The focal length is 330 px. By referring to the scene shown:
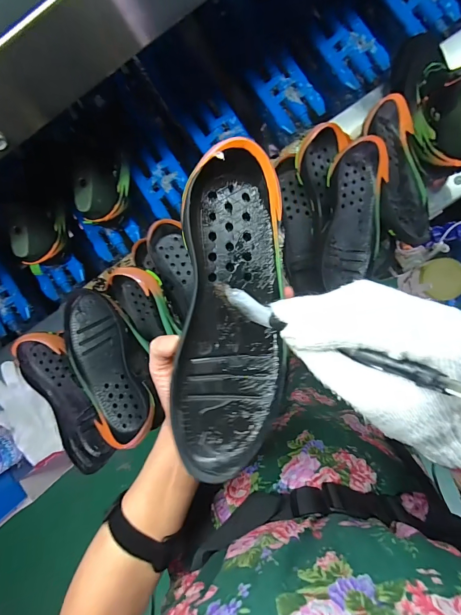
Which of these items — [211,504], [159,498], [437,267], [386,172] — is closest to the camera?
[159,498]

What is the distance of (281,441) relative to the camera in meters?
0.388

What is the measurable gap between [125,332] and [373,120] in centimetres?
51.0

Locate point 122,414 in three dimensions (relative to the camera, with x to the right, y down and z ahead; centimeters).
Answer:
(-16.6, 16.3, 50.1)

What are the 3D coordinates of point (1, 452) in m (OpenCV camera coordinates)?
(-0.419, 0.266, 0.600)

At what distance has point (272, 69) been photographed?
0.607 m

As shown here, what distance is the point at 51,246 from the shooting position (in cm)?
59.0

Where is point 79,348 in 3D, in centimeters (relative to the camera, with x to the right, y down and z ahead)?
(-24.0, 6.6, 52.0)

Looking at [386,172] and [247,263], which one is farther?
[386,172]

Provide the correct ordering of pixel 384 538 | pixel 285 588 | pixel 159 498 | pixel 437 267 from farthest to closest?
pixel 437 267
pixel 159 498
pixel 384 538
pixel 285 588

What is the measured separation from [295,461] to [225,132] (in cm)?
57.4

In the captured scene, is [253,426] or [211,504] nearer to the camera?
[253,426]

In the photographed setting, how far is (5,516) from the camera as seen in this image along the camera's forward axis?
616 mm

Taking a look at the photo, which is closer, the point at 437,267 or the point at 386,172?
the point at 386,172

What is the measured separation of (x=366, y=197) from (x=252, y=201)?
295 mm

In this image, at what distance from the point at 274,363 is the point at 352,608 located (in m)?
0.157

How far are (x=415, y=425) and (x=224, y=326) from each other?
15.3 cm

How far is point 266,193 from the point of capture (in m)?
0.273

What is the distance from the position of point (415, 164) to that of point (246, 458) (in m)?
0.537

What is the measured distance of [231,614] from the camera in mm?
182

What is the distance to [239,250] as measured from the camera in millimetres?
279

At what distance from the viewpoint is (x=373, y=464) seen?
35.4 cm

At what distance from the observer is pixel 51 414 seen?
62.1cm
